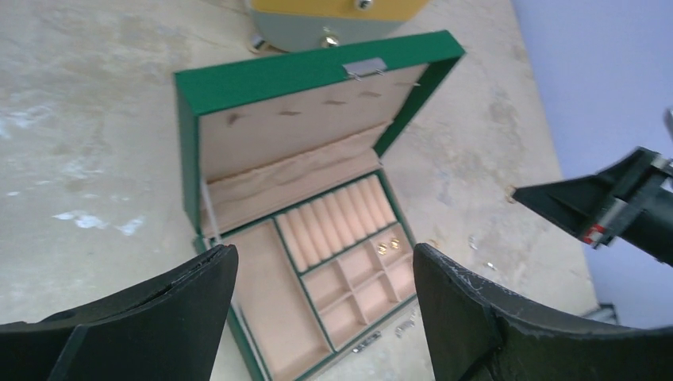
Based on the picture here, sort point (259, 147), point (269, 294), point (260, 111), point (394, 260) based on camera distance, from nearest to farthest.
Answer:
point (260, 111), point (259, 147), point (269, 294), point (394, 260)

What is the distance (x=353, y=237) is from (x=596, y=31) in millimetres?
673

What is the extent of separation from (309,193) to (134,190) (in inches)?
6.94

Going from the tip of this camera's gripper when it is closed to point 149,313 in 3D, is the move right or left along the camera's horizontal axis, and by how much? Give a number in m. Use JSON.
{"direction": "left", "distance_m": 0.037}

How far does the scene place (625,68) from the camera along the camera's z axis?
62.6 cm

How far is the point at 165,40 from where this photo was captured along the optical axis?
0.39m

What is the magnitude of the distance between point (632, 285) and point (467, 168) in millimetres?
409

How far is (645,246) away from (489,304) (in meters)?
0.33

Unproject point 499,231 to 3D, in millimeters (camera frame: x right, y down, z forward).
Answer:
(271, 64, 582)

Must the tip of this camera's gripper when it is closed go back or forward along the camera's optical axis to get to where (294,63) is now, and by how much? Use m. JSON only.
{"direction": "forward", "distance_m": 0.053}

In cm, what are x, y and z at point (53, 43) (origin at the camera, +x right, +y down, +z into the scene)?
(-29.0, -15.1, 33.9)

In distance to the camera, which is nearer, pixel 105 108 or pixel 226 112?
pixel 226 112

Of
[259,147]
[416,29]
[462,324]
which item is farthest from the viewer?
[416,29]

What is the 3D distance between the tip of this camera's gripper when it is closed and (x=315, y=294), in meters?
0.23

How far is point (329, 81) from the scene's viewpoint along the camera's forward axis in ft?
0.68

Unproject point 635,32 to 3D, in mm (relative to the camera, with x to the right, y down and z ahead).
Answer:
(532, -291, 611)

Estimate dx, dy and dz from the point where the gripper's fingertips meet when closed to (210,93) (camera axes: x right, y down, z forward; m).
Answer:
(-0.060, -0.077, 0.028)

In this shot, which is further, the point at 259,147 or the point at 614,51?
the point at 614,51

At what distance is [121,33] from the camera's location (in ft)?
1.22

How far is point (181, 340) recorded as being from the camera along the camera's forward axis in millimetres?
95

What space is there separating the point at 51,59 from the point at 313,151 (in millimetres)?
278

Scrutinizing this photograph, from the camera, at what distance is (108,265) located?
1.042 feet

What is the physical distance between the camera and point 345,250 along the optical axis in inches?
14.70

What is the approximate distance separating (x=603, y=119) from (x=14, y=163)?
891 mm

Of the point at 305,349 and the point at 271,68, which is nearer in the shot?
the point at 271,68

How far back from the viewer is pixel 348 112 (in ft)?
0.98

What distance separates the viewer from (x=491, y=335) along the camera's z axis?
0.07 m
